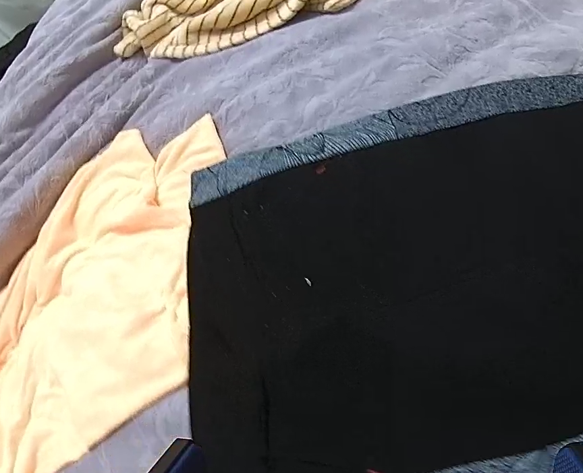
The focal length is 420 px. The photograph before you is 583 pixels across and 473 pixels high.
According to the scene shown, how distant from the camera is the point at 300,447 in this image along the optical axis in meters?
0.277

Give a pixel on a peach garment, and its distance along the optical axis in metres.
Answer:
[85, 322], 0.419 metres

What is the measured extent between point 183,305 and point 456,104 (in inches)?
12.41

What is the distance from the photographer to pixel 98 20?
0.613m

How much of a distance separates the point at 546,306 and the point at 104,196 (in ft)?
1.641

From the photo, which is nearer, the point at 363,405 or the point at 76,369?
the point at 363,405

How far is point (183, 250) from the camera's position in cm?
40.7

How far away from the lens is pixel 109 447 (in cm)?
36.0

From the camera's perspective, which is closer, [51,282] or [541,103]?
[541,103]

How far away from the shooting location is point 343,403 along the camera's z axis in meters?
0.276

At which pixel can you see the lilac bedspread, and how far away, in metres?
[442, 52], 0.396 metres

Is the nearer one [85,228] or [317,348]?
[317,348]

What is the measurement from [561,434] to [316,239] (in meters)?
0.242

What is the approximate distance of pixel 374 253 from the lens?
323 mm

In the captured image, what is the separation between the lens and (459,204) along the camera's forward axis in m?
0.309

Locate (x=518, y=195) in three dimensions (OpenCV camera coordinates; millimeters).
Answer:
(175, -38, 292)

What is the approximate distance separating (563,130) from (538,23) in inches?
6.70

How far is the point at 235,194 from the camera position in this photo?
1.323 feet

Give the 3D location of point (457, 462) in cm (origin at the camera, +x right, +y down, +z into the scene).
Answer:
(10.7, 14.9, 22.9)
